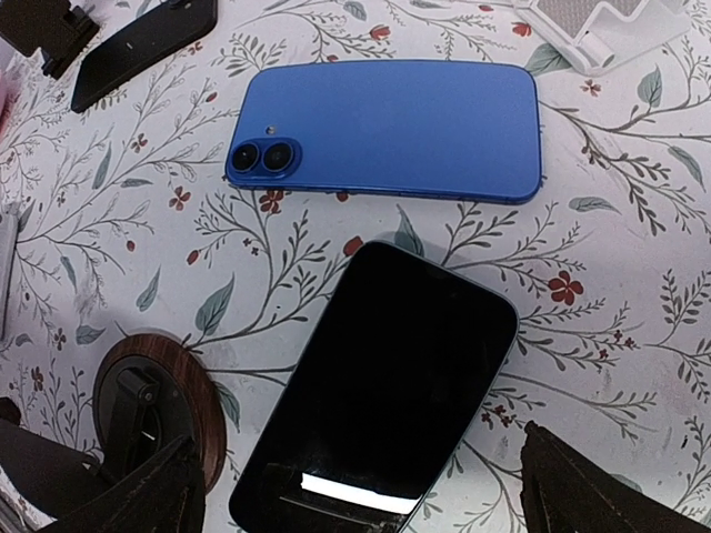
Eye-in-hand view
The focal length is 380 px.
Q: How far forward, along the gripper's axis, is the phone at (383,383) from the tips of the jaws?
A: 4.3 centimeters
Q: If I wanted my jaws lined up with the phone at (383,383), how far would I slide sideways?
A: 0.9 centimeters right
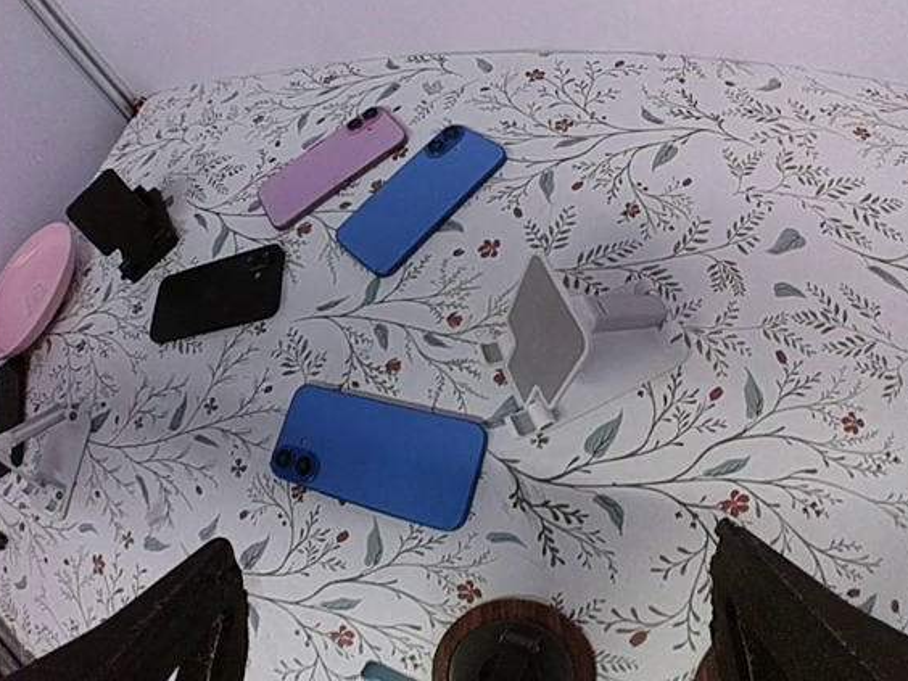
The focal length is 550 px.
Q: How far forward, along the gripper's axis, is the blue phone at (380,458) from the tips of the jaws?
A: 19.9 centimeters
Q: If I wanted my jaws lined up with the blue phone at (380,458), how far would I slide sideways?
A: 5.8 centimeters left
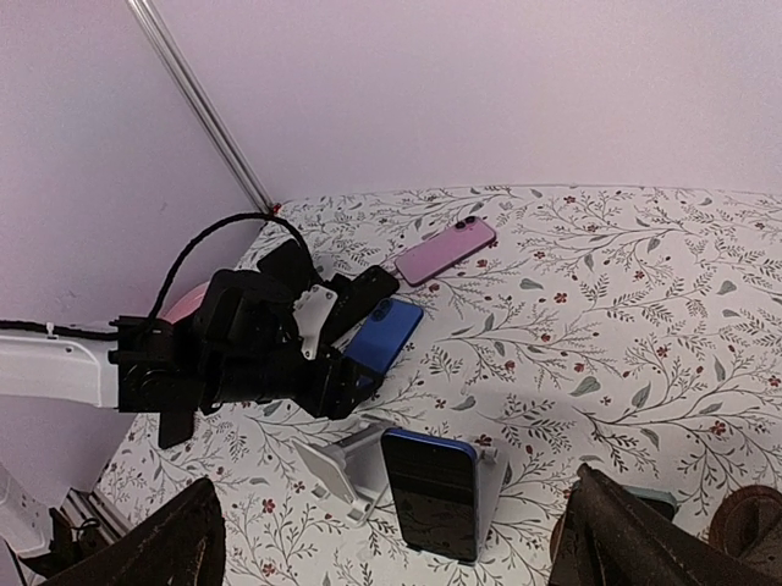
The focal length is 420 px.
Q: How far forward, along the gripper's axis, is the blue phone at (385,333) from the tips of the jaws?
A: 39.1 centimeters
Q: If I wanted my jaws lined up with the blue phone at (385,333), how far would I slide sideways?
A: 0.8 centimeters left
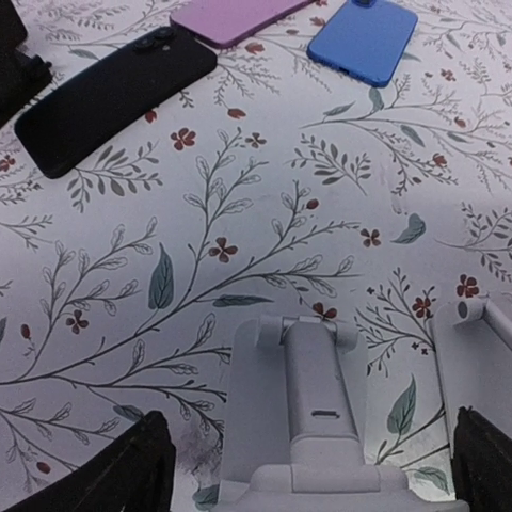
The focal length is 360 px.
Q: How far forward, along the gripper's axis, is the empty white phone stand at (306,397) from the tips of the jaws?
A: 1.6 centimeters
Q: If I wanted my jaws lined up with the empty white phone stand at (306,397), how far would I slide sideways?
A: 0.2 centimeters left
